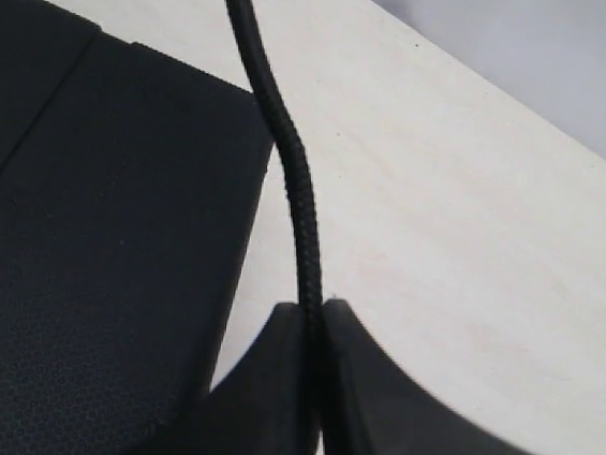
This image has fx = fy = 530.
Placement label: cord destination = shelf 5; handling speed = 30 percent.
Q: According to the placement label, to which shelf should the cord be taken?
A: Shelf 5.
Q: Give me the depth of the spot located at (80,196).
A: 14.8 cm.
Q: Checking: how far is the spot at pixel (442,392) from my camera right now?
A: 24.7 cm.
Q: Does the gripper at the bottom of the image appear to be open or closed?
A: The gripper appears to be closed, with its dark fingers meeting around the cord.
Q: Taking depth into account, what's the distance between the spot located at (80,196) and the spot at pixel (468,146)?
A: 29.1 cm.
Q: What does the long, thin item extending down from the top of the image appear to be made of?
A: It appears to be made of braided or woven cord.
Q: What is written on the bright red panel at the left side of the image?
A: The panel at the left side is black rather than red, and no writing is visible on it.
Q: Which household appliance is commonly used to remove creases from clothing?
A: An iron.
